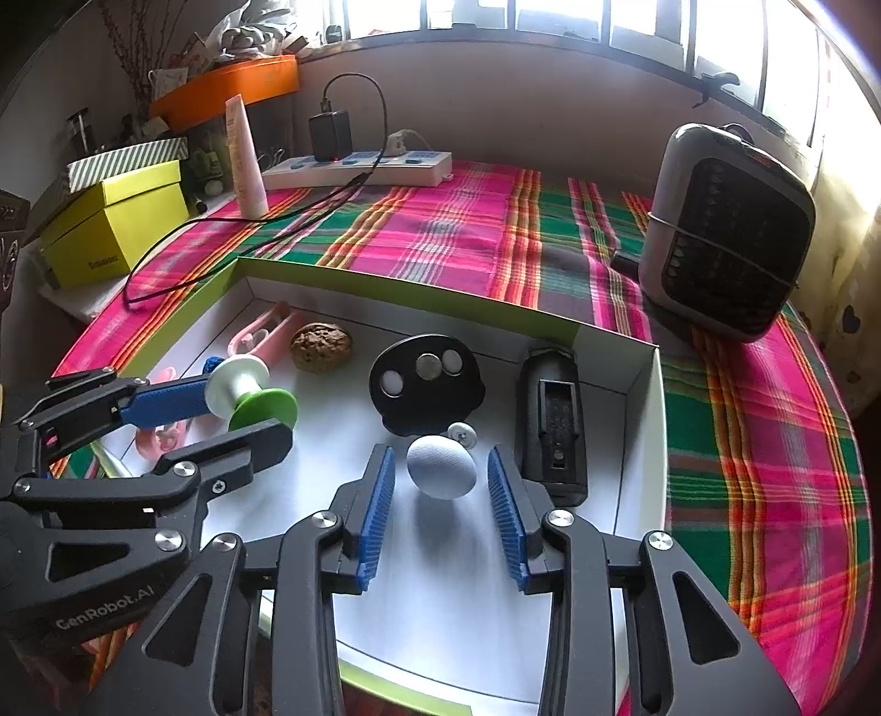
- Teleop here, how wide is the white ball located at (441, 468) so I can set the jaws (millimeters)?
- approx. 26 millimeters
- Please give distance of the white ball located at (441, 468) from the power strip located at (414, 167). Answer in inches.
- approx. 12.8 inches
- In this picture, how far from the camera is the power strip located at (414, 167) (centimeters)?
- approx. 31.7 centimeters
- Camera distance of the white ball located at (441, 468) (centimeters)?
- approx. 10.9 centimeters
